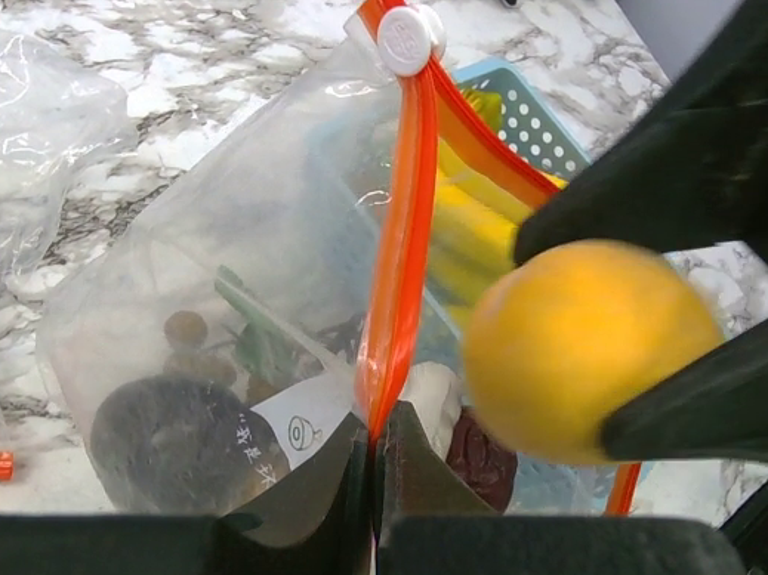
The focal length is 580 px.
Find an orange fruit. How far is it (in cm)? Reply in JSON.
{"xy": [597, 320], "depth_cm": 12.4}
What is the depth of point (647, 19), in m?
0.752
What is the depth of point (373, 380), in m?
0.120
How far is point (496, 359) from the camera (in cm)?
13.5
